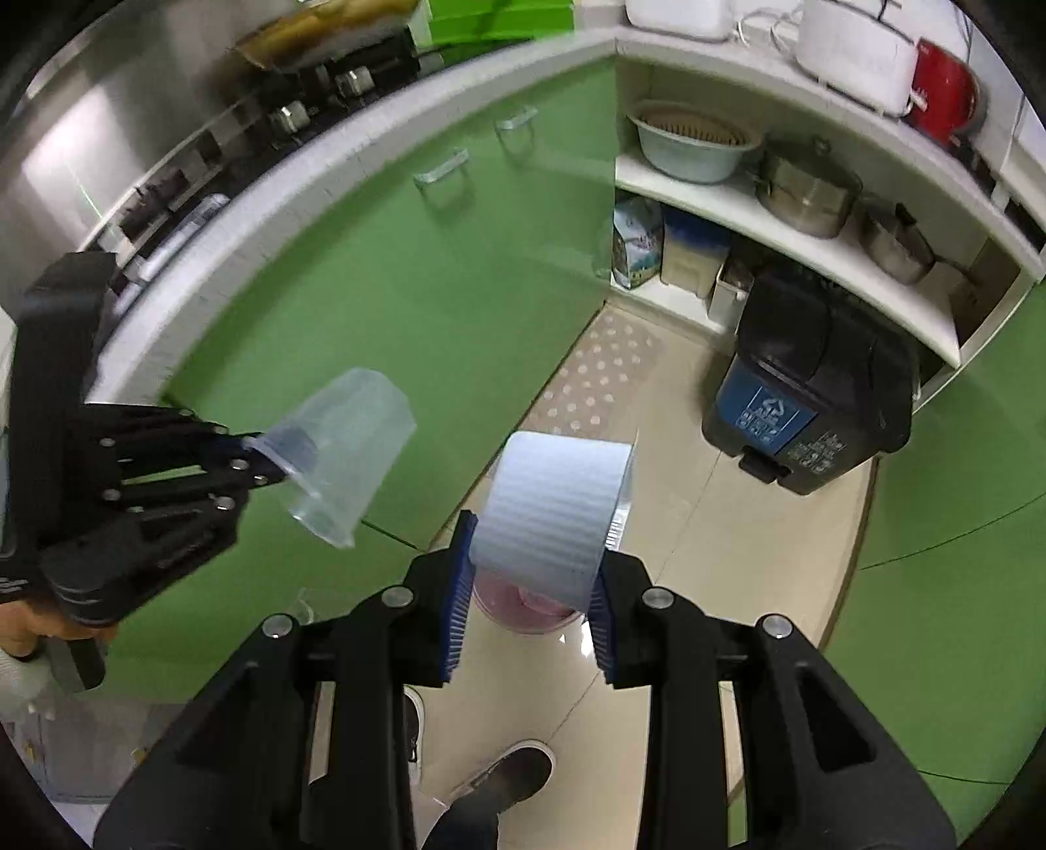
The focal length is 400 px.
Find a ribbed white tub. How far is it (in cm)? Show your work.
Location: (550, 510)
Opposite edges: (523, 590), (573, 437)
Size in pixels = sqrt((573 - 523)**2 + (590 - 437)**2) = 161 px
Actual size ~ 4.3 cm
Distance = focal length * actual size / size in pixels = 400 * 4.3 / 161 = 10.7 cm
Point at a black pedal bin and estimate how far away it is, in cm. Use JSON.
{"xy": [811, 399], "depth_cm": 56.1}
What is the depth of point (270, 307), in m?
0.277
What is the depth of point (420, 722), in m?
0.701
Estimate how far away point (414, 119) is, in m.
0.285
